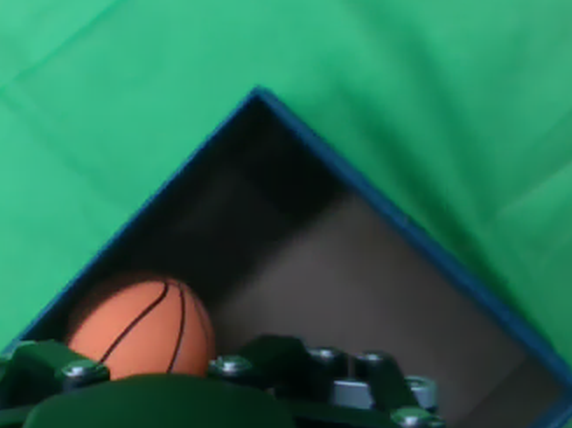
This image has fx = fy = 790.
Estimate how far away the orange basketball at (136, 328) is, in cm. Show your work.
Real size: about 5.3 cm
Edges: (73, 331), (210, 325)
Size in pixels = sqrt((210 - 73)^2 + (331 - 325)^2) = 137 px
Distance from the camera = focal length * real size / size in pixels = 790 * 5.3 / 137 = 30.6 cm
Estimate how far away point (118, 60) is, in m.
0.37
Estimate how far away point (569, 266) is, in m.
0.32
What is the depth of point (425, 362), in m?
0.33
